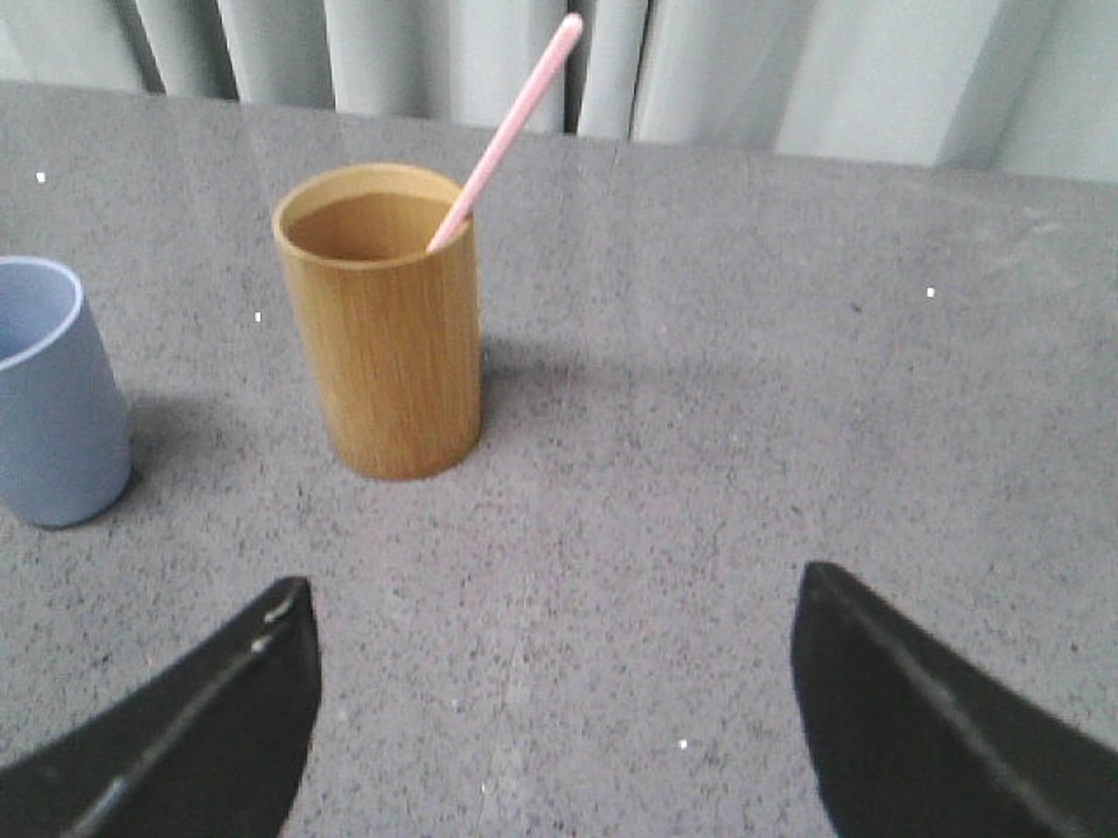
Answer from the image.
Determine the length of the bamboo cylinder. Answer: 5.7 in.
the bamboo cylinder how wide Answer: 3.0 in.
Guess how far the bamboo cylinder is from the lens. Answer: 13.6 in.
